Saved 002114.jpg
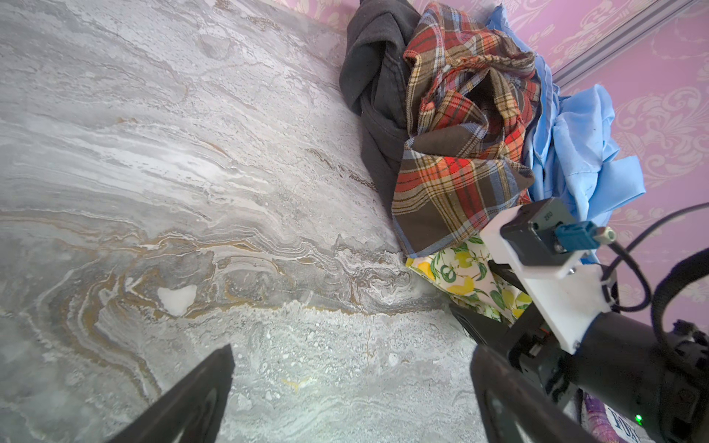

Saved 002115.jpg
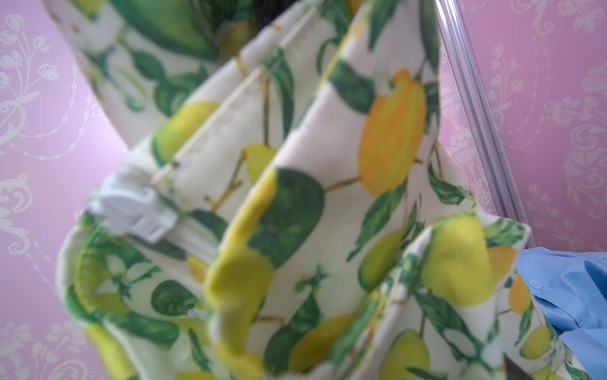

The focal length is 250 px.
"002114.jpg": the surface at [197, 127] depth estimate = 8 in
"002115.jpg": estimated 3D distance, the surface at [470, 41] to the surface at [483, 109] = 5 in
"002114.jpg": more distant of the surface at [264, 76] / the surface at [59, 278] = the surface at [264, 76]
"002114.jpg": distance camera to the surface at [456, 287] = 10 in
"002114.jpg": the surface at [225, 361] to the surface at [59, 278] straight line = 5 in
